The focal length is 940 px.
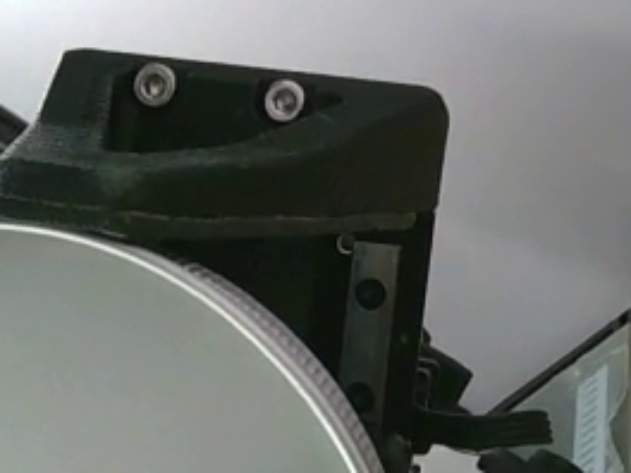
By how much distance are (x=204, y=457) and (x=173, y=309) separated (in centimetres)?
1.5

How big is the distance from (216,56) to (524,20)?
0.252 m

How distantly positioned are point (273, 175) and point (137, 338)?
0.027 m

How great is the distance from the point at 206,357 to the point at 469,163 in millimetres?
695

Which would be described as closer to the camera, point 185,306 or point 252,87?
point 185,306

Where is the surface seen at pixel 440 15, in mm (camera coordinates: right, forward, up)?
(95, 695, 165)

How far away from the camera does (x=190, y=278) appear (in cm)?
9.2

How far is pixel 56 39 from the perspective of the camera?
31.78 inches

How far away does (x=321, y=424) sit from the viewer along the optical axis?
0.298ft

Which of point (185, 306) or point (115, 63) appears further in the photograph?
point (115, 63)

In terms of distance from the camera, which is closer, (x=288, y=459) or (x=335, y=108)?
(x=288, y=459)

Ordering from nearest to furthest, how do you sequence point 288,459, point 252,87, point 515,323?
1. point 288,459
2. point 252,87
3. point 515,323

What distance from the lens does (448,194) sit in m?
0.797

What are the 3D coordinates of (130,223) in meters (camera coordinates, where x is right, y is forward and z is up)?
(-0.018, 0.094, 0.001)

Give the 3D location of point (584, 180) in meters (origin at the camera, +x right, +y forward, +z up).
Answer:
(0.220, 0.749, 0.046)

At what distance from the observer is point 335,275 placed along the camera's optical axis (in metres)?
0.183

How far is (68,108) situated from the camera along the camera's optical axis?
13.4cm

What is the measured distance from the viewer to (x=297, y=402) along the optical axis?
0.093 metres

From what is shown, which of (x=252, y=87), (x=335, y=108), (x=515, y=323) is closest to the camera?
(x=335, y=108)

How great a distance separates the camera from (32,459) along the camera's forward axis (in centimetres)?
10.0

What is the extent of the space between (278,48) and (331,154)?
644 mm

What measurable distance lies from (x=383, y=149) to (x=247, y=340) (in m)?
0.050

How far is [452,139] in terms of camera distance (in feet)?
2.497
